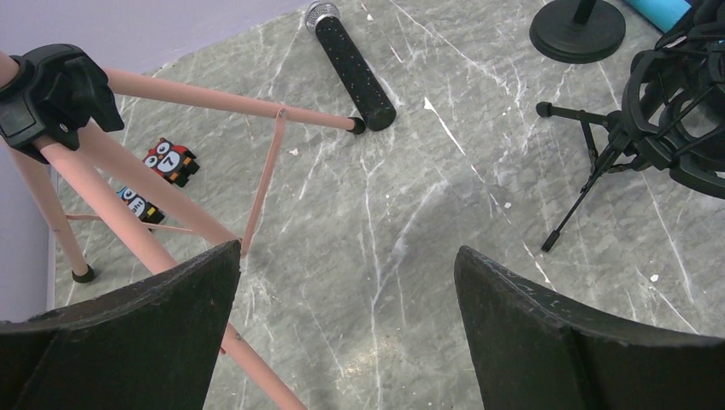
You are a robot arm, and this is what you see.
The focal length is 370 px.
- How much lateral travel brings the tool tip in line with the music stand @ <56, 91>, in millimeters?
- 137mm to the left
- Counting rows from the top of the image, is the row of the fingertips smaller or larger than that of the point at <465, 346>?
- smaller
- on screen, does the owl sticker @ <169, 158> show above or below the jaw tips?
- above
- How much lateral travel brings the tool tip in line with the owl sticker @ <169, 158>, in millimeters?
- 243mm to the left
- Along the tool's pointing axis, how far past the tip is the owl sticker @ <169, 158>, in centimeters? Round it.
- 26cm
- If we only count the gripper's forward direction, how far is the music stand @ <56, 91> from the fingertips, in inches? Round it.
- 3in
